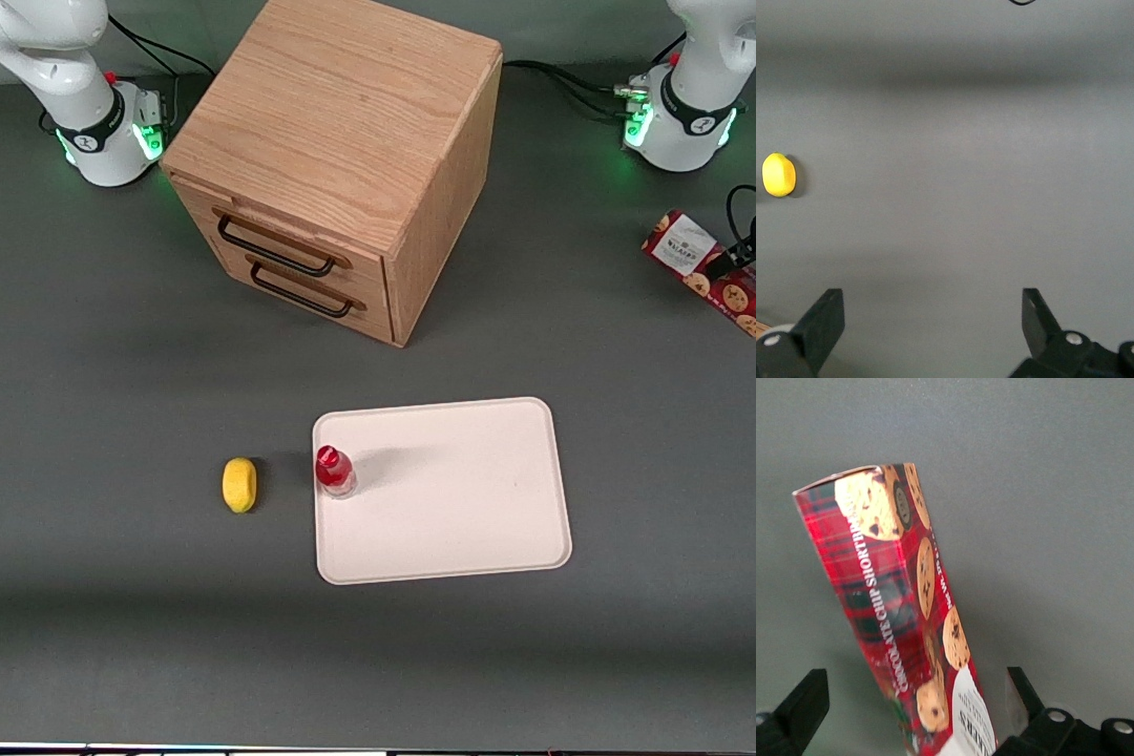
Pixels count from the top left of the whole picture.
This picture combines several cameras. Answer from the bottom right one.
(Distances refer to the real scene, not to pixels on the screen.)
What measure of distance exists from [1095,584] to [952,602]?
0.343 ft

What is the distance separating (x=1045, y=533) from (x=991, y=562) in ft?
0.14

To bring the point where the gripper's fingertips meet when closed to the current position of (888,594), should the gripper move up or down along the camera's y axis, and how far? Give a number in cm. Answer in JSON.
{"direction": "up", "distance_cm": 4.3}

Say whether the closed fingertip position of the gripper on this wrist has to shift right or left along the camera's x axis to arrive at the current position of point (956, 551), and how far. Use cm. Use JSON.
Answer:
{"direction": "right", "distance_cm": 2.4}

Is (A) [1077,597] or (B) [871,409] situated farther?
(A) [1077,597]

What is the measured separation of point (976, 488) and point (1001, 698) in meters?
0.17

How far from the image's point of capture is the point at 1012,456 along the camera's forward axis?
0.656ft

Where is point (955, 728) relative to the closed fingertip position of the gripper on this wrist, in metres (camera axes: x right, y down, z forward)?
(0.022, 0.037, 0.009)

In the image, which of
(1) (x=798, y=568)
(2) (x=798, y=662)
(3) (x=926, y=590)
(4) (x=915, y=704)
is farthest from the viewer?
(2) (x=798, y=662)

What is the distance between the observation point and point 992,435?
0.20 m

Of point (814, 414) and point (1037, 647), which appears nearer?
point (814, 414)

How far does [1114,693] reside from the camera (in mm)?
250

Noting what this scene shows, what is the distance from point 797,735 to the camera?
11.4 cm

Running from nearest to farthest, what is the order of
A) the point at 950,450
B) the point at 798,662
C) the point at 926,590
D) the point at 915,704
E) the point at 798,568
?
the point at 915,704, the point at 926,590, the point at 950,450, the point at 798,568, the point at 798,662

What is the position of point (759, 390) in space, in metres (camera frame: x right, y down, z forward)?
(-0.116, -0.110, 0.189)

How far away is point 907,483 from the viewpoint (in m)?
0.16

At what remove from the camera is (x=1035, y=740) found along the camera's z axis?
8.7 centimetres

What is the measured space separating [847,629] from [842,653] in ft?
0.07

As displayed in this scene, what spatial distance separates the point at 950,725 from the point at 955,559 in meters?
0.11

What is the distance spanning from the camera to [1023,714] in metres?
0.12

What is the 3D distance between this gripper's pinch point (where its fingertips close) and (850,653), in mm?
100

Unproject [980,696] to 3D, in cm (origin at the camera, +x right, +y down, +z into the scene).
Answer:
(2.8, 10.2, 23.9)

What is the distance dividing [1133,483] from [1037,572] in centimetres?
8.5

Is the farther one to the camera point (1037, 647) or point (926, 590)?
point (1037, 647)

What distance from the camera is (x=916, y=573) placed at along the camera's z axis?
0.15 m

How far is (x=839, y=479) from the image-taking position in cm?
12.1

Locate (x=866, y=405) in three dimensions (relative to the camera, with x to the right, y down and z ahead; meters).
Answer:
(-0.049, -0.101, 0.192)
